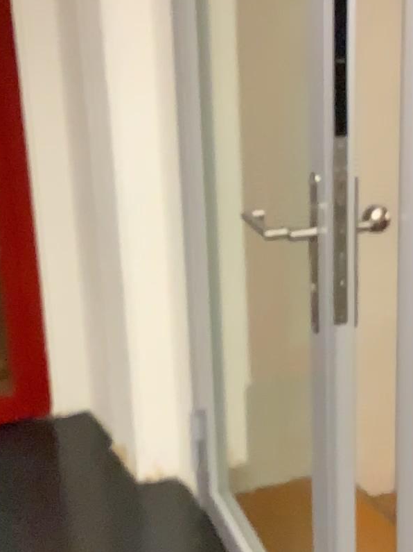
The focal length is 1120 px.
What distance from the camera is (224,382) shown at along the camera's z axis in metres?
3.05

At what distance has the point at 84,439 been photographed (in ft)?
11.5

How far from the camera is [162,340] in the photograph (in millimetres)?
3005

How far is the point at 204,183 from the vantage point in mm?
2836

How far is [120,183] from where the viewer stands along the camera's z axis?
2.93 m

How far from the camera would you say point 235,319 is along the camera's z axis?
300 centimetres

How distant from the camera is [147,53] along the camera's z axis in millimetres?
2727

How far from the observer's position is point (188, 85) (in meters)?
2.67

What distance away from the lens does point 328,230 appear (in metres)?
1.90
